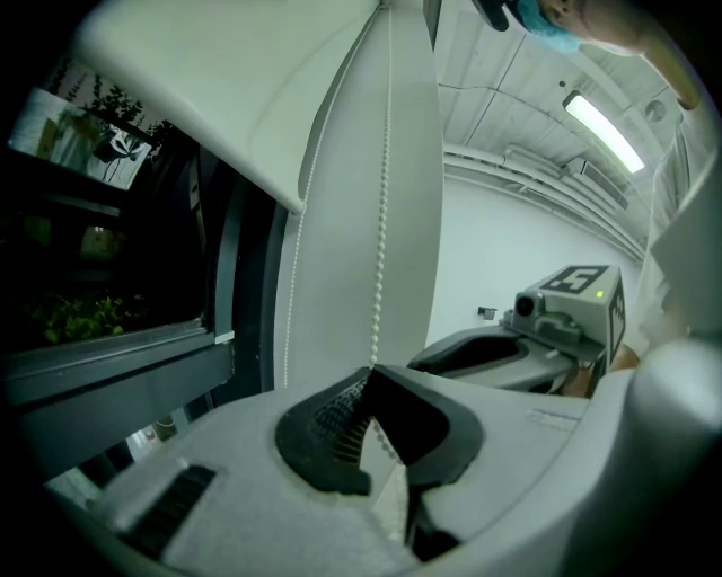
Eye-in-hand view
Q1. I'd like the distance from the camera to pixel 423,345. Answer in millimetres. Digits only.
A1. 219

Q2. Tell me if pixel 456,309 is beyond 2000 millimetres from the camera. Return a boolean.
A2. False

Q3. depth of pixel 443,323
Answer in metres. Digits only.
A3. 1.629

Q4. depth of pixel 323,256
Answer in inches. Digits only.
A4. 9.3

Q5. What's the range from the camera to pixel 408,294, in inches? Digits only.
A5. 8.8

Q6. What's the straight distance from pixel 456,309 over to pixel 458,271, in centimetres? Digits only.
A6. 39.5

